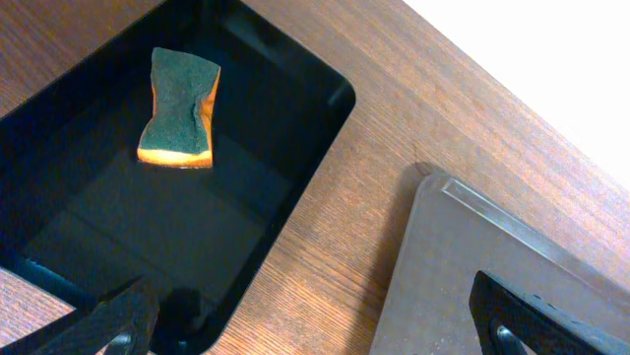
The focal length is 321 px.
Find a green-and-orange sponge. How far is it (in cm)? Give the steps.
Pixel: (180, 121)
Edge pixels: (173, 167), (190, 55)
Apparent size = sqrt((190 - 173)^2 + (167 - 55)^2) = 113 px
Physical size ≈ 9.7 cm
Depth = focal length * physical size / apparent size = 321 * 9.7 / 113 = 27.6 cm
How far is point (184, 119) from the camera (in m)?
0.254
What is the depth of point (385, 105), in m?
0.382
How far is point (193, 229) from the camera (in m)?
0.253
